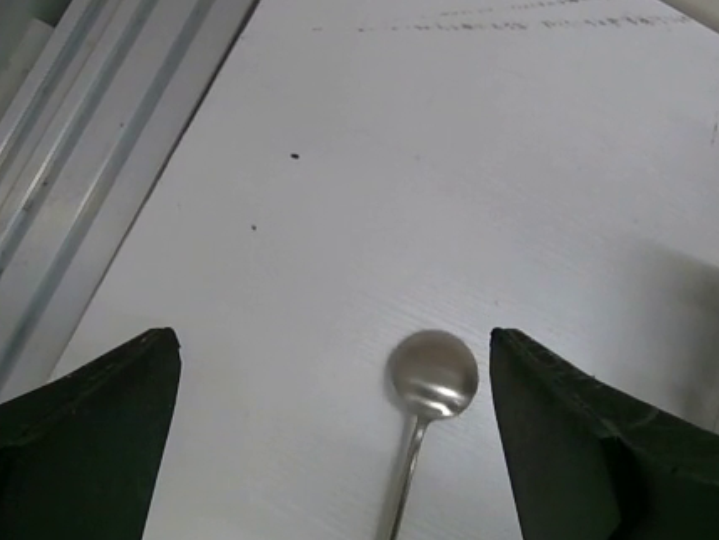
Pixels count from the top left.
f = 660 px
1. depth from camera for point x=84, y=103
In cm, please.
38.6 centimeters
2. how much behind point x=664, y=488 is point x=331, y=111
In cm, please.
32.2 centimeters
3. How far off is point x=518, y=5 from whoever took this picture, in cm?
41.7 centimeters
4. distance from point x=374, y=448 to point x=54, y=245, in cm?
21.4 centimeters
